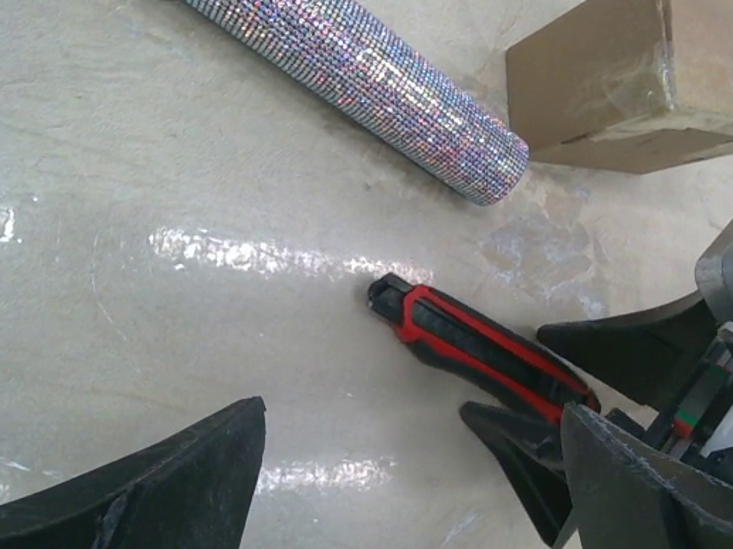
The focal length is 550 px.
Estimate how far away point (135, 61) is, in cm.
20.9
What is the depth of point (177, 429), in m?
0.22
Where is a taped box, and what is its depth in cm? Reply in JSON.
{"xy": [662, 74], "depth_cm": 22.2}
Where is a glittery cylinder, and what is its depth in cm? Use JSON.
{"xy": [299, 21], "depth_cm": 20.7}
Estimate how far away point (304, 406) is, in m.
0.24
